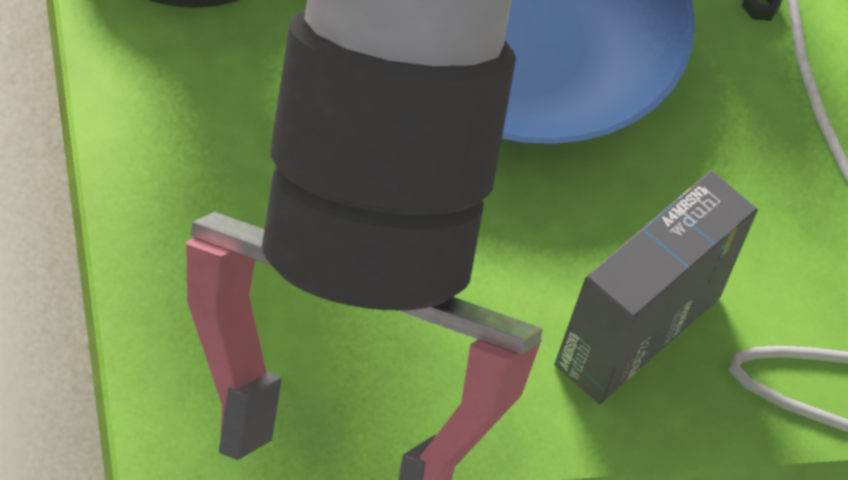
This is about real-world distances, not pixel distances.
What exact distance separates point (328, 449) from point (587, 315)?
122 mm

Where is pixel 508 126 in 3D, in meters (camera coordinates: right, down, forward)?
(0.038, -0.051, 1.429)

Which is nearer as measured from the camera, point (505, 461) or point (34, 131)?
point (505, 461)

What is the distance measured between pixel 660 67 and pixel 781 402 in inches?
6.75

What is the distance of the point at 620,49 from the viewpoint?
1469 mm

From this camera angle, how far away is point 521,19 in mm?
1473

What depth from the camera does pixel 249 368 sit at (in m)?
1.10

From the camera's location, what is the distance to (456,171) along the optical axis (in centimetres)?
102.5

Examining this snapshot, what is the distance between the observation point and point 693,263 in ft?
4.36

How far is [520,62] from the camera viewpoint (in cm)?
145.9

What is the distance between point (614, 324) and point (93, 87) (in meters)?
0.27

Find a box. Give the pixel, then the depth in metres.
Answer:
[654,286], 1.319 metres

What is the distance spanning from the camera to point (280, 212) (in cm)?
104.4

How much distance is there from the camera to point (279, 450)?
4.365 ft

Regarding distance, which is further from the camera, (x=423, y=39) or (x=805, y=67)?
(x=805, y=67)

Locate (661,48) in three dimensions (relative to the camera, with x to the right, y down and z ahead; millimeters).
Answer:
(108, -87, 1458)

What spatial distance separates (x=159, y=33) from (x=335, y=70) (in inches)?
17.37
